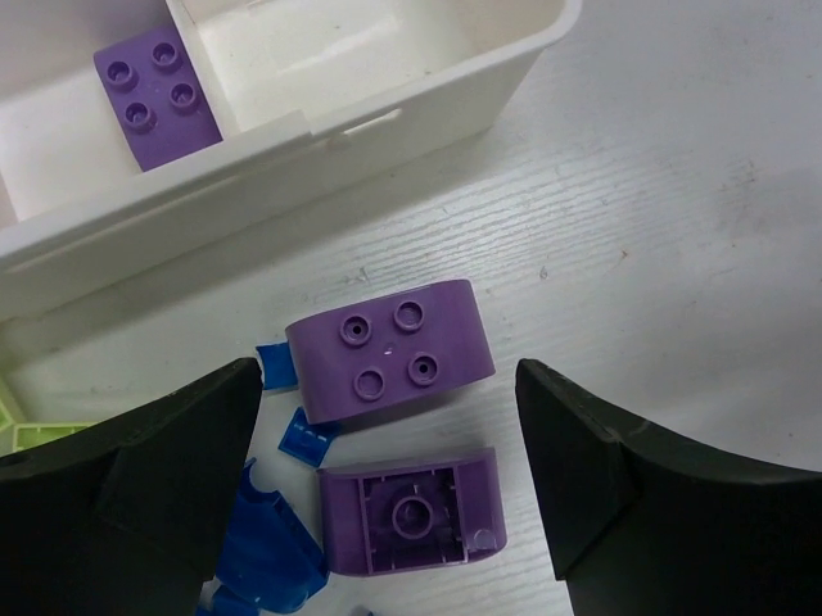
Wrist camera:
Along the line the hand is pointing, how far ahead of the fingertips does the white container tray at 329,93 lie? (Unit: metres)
0.107 metres.

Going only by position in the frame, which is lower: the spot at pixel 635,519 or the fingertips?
In the frame, the spot at pixel 635,519 appears lower than the fingertips.

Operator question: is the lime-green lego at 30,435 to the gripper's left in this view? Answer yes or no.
yes

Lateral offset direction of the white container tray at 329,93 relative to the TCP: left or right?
Looks like left.

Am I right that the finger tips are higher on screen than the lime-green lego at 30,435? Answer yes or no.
Yes.

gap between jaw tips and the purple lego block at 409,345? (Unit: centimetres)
approx 1.0 centimetres

